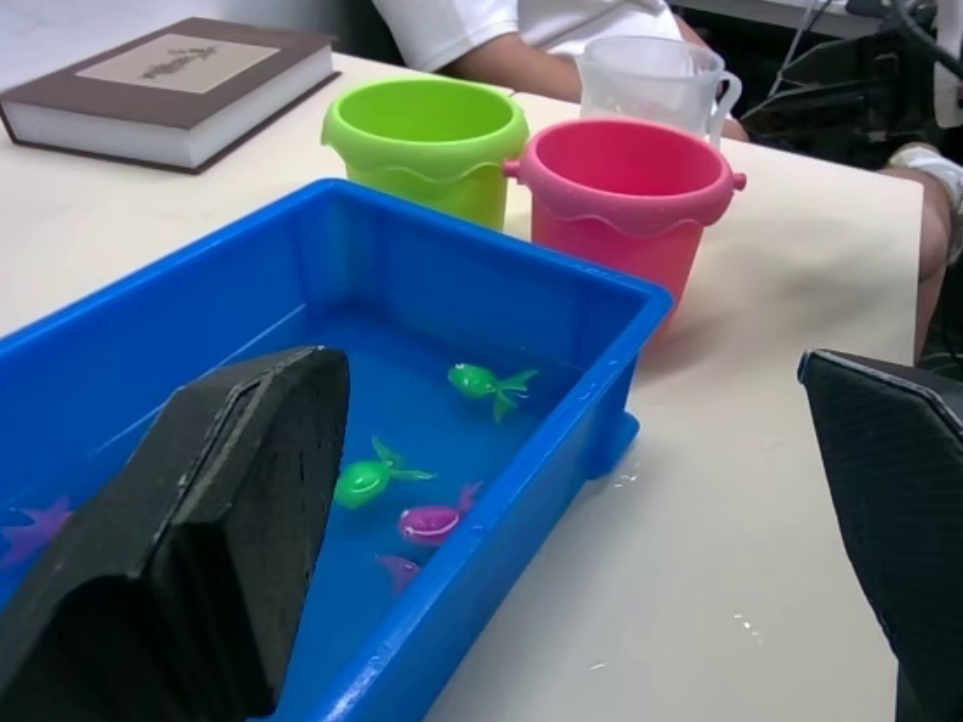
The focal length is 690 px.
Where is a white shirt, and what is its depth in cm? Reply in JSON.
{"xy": [440, 25], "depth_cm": 85.2}
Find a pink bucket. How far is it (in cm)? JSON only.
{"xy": [637, 177], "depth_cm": 40.4}
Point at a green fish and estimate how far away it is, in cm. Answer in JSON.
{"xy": [361, 482], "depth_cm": 28.2}
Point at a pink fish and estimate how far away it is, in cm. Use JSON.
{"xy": [424, 525], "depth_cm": 27.1}
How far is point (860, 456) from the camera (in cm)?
8.3
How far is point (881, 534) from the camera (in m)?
0.08
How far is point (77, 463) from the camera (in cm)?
26.6
